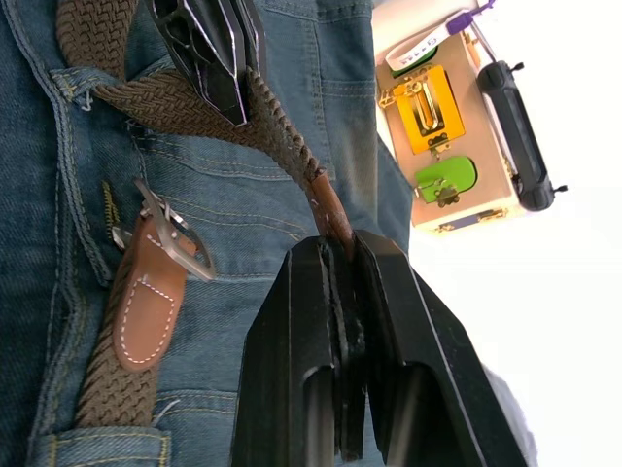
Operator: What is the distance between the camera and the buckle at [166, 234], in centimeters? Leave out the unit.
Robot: 15.5
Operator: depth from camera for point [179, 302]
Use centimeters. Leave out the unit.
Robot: 16.0
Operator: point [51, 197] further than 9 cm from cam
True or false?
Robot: True.
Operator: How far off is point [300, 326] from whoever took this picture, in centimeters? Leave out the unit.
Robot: 6.1
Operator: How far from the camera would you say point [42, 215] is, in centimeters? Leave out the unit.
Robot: 14.0
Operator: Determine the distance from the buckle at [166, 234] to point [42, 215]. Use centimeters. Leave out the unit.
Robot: 4.4
